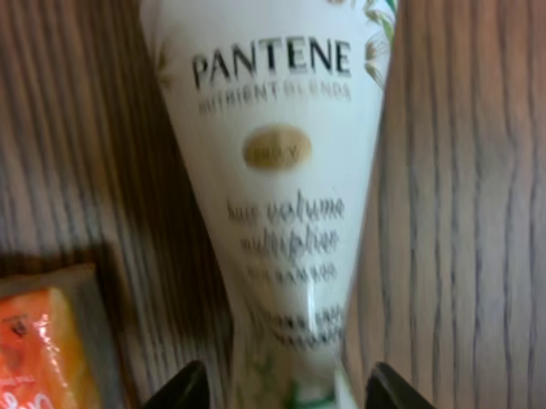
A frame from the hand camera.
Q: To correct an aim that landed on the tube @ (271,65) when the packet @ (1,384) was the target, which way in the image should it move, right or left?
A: left
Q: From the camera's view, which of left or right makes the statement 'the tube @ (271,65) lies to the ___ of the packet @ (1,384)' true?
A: right
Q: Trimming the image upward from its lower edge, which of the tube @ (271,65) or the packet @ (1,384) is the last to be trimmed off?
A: the tube
